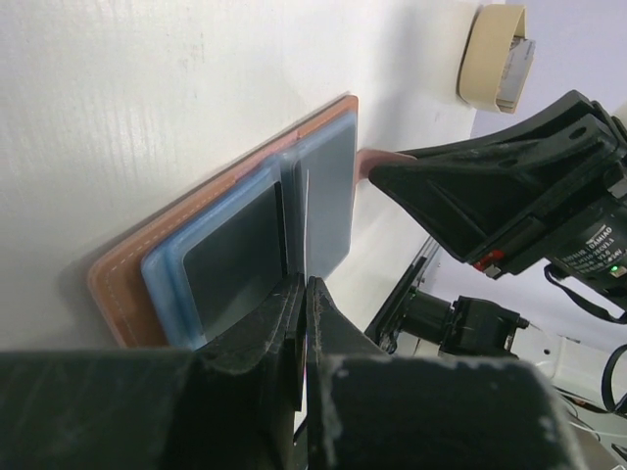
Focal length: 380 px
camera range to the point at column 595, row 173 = 185 mm
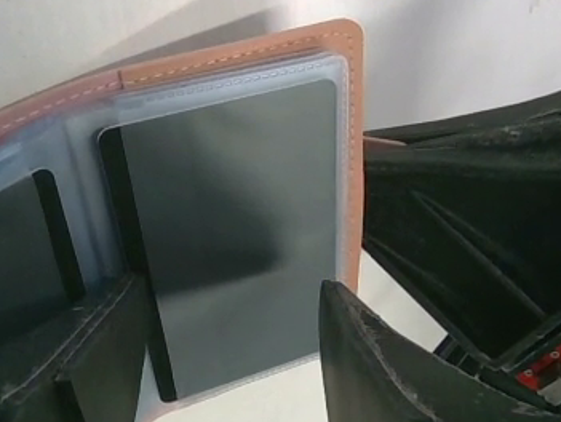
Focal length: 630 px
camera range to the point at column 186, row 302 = 152 mm
